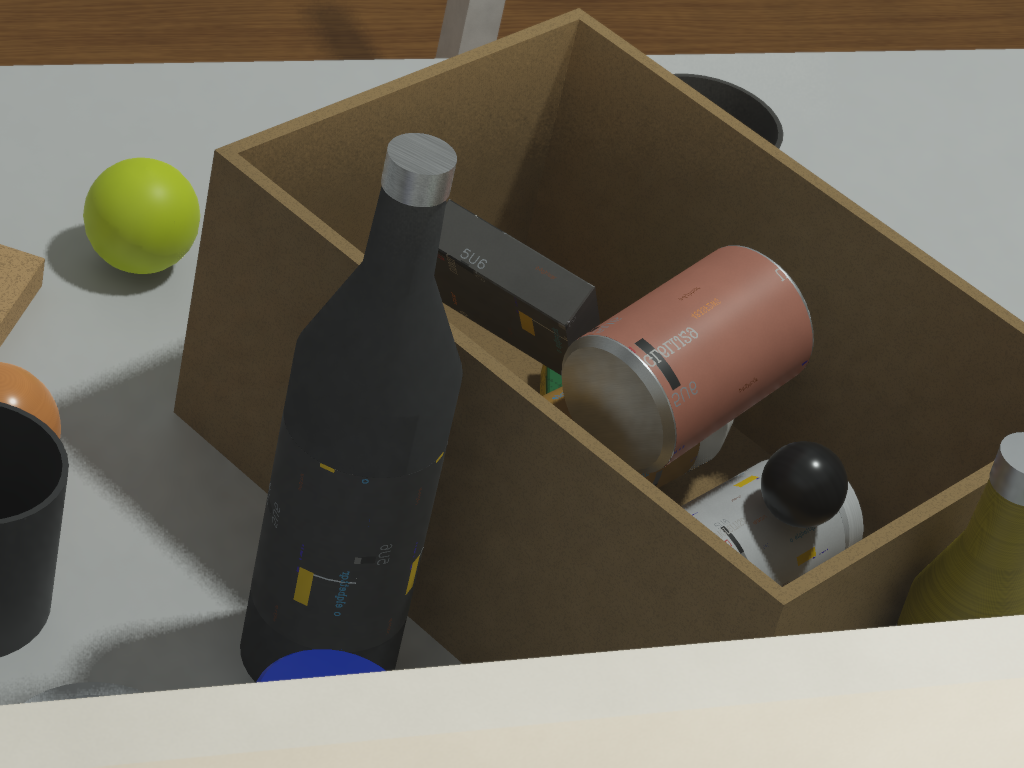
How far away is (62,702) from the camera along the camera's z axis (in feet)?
2.17

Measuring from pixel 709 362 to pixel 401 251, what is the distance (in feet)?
0.68

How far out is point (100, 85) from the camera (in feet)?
5.98

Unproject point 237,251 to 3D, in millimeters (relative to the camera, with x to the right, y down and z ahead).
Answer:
(-135, -65, 1518)

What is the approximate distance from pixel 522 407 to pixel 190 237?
0.33 m

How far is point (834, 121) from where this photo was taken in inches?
76.47

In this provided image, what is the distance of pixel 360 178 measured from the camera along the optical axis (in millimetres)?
1593

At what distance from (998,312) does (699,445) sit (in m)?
0.16

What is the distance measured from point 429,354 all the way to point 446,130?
0.30m

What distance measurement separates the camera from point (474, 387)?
1423mm

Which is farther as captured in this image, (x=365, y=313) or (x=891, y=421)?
(x=891, y=421)

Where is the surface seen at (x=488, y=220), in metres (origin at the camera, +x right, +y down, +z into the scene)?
(-0.013, -0.091, 1.709)

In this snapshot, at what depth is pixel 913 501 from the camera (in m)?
1.60

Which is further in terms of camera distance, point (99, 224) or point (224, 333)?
point (99, 224)

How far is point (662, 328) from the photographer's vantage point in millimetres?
1460

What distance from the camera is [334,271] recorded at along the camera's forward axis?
1468 millimetres

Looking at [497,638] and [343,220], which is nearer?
[497,638]

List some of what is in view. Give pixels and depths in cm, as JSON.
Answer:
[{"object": "ball", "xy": [804, 484], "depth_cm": 149.5}, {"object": "can", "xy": [688, 357], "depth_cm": 145.6}]
